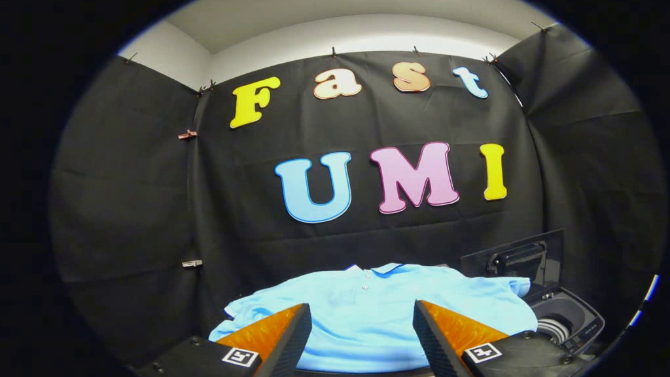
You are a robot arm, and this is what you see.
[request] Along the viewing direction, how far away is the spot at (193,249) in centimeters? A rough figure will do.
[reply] 82 cm
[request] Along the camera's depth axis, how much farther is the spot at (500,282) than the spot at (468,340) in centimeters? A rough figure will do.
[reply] 12 cm
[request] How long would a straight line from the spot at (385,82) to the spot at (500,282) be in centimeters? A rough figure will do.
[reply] 103 cm
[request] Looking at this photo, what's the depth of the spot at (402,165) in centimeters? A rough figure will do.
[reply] 85 cm
